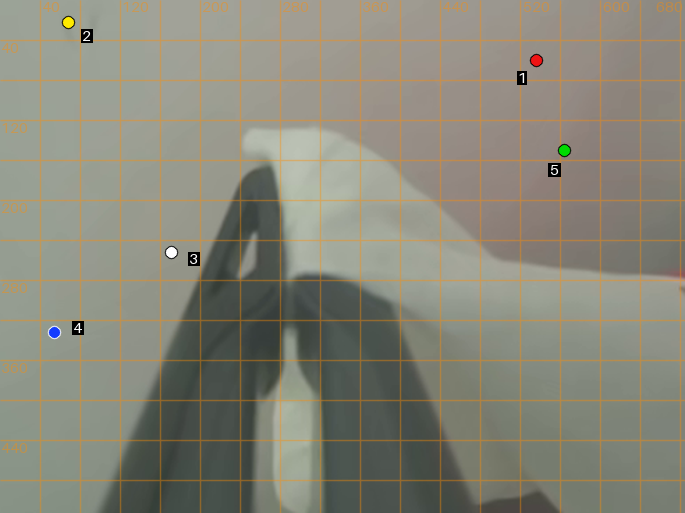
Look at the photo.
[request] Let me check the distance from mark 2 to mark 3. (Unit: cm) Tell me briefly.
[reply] Around 14.3 cm, point to point.
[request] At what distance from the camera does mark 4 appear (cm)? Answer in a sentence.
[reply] That's 40.1 cm.
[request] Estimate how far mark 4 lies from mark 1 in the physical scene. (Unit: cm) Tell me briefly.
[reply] Roughly 32.6 cm.
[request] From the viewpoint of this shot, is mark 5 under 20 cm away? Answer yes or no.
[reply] No
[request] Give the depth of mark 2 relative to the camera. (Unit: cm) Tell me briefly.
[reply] Roughly 30.6 cm from the viewpoint.
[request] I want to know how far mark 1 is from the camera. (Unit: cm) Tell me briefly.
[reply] 40.0 cm from the camera.
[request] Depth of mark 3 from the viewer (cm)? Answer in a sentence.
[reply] It's about 39.4 cm away.
